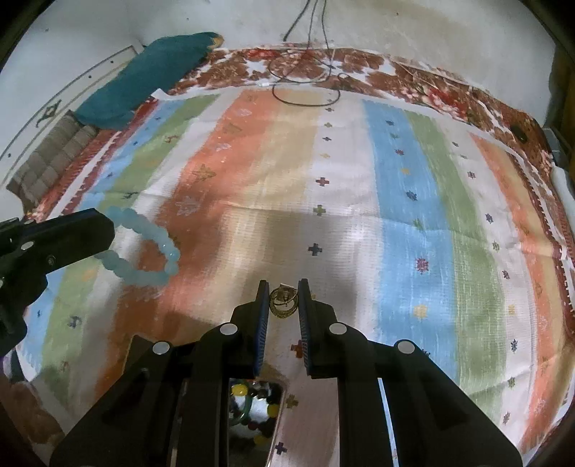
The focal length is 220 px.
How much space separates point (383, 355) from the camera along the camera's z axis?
6.5 centimetres

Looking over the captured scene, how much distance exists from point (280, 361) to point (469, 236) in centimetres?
32.1

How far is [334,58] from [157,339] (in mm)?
893

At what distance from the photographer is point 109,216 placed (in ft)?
0.275

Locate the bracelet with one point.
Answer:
(144,248)

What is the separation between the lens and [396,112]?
17.35 inches

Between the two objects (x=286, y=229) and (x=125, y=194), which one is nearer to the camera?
(x=286, y=229)

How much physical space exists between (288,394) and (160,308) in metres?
0.169

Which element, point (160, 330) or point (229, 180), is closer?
point (160, 330)

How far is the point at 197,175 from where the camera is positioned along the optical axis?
33.1cm

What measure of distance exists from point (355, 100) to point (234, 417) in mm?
644

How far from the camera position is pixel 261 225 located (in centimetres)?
27.9

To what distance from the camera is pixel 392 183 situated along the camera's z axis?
310 mm

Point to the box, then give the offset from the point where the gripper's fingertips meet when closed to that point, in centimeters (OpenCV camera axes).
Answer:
(257,413), offset (-2.9, 13.6, 3.2)

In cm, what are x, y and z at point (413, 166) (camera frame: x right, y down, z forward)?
(22.5, -12.1, 33.2)

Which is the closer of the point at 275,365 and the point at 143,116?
the point at 275,365

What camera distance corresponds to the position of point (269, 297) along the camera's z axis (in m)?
0.117

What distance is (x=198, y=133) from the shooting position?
39.9cm

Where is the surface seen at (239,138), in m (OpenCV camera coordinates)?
(-0.088, -0.179, 0.379)
